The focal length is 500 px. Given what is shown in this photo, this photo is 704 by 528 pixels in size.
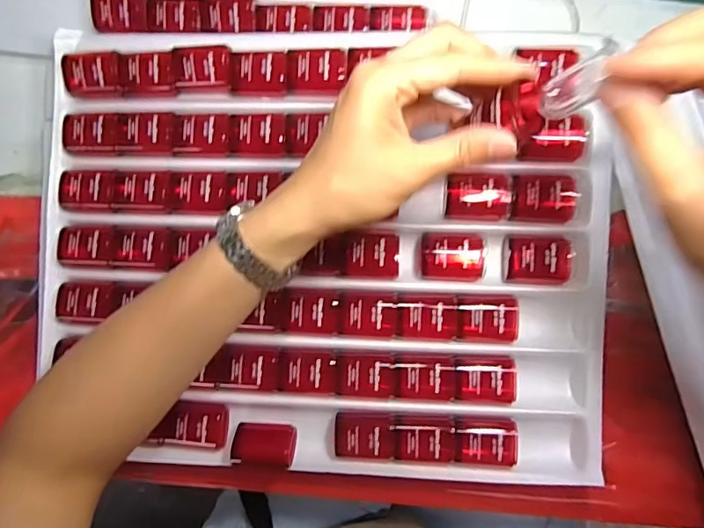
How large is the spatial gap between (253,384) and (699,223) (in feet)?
0.897

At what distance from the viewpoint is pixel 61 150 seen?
0.364 metres

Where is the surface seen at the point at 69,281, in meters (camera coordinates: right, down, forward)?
(-0.205, 0.012, 0.360)

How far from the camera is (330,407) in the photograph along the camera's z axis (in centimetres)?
34.7

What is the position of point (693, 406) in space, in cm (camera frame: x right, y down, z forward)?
(22.9, 9.5, 33.3)

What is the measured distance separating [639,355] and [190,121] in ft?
1.223

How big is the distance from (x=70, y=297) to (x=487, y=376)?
0.975 feet

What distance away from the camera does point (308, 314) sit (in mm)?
341

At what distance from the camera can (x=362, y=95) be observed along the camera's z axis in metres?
0.228

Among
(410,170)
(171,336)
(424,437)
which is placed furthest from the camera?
(424,437)

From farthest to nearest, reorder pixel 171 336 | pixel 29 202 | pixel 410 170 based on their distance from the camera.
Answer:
pixel 29 202, pixel 171 336, pixel 410 170

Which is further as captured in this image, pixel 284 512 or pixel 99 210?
pixel 284 512

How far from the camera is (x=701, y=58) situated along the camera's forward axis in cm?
17.5

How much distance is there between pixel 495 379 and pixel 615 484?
134 millimetres

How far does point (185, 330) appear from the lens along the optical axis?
265mm

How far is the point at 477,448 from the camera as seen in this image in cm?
32.8

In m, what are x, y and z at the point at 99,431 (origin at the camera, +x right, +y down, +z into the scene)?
(-0.129, 0.086, 0.254)

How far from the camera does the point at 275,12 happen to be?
0.369 meters

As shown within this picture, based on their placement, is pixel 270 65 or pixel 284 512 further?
pixel 284 512

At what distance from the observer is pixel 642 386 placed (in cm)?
37.6

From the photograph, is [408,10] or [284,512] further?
[284,512]

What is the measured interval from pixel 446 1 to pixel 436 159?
203 millimetres

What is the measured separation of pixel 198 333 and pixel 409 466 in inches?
6.87
